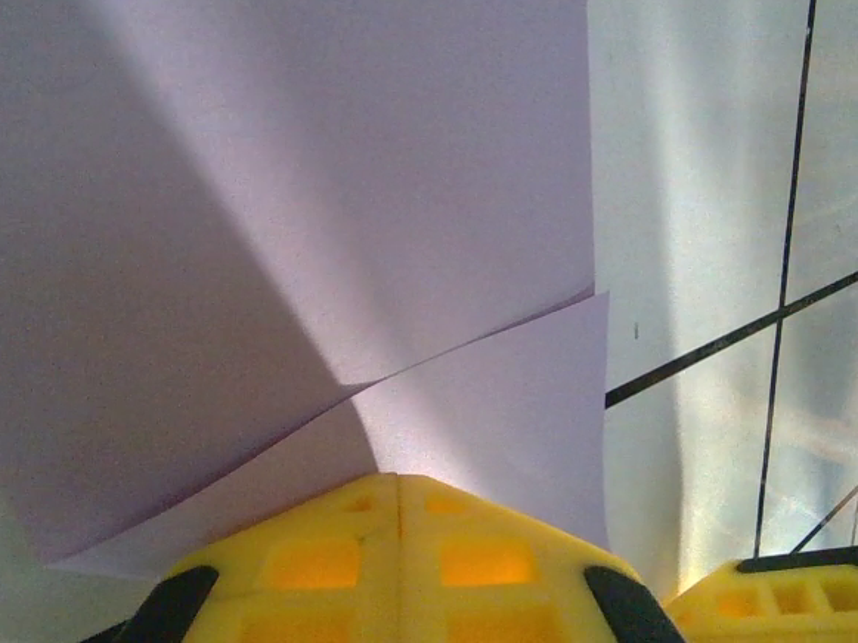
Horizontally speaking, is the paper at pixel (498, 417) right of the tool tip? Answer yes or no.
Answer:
Yes.
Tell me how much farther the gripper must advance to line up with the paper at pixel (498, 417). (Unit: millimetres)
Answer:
The forward distance from the fingertips along the tool axis to the paper at pixel (498, 417) is 17 millimetres.
